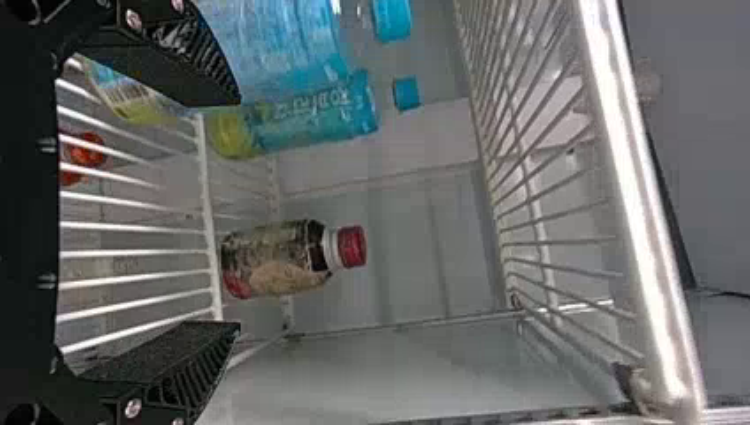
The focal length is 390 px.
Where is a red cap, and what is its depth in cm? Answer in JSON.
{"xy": [352, 243], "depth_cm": 33.8}
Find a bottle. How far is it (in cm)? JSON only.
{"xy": [282, 257], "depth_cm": 33.4}
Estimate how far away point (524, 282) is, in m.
0.44
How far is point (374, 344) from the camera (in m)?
0.39
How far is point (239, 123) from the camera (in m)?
0.36
